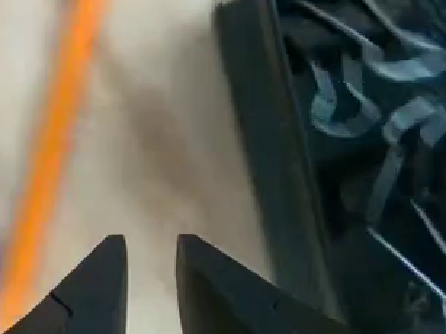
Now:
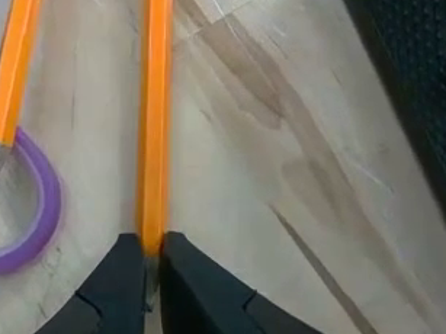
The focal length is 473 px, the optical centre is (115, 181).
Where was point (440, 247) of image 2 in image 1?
hidden
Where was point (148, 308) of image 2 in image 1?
on the gripper
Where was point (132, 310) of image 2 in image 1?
on the gripper
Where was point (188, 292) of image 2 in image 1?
on the gripper
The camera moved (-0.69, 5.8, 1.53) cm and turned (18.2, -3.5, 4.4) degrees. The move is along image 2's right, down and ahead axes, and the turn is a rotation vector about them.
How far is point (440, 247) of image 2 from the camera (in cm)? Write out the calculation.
Match in image 1: hidden, so can't triangulate
Depth by eye ≈ 10.3 cm
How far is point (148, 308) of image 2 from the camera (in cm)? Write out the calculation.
Match in image 1: it moves with the camera, so can't triangulate
Depth by eye ≈ 10.0 cm
